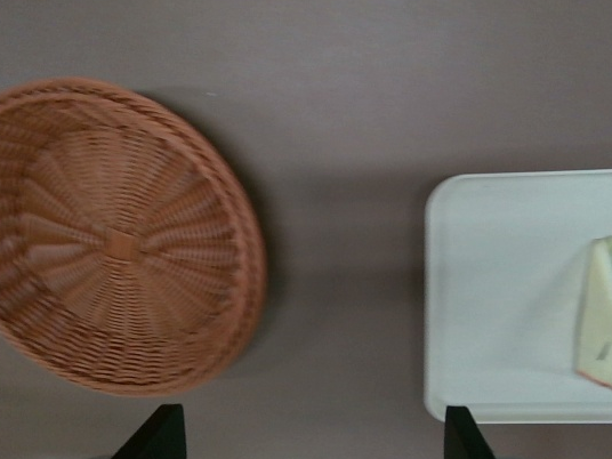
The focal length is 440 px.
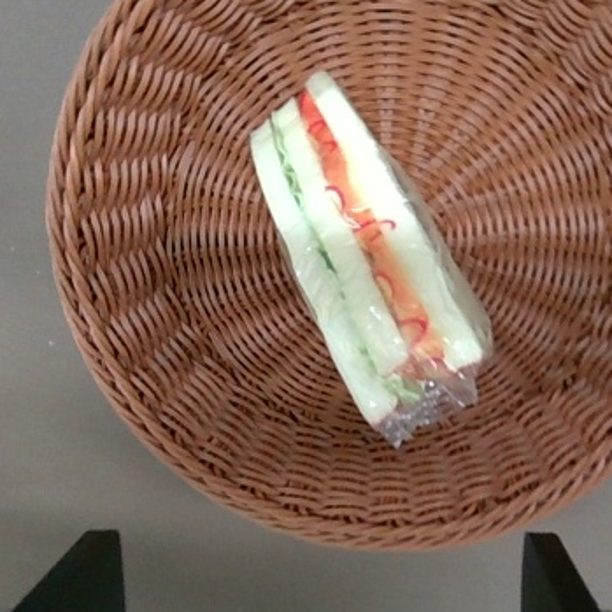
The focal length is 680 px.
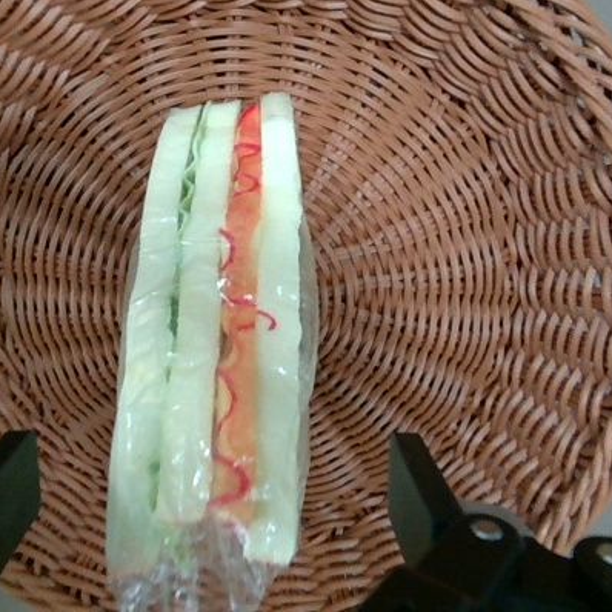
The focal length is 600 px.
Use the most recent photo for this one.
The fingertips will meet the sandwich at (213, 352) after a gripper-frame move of 0.0 inches to the left, 1.0 inches up and 0.1 inches back.
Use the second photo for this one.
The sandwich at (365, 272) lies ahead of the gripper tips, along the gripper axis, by 3.5 inches.
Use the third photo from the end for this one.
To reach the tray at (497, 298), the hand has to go right.
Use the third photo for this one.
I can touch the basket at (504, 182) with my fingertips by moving 4.3 inches to the right, 2.6 inches up and 3.5 inches forward.
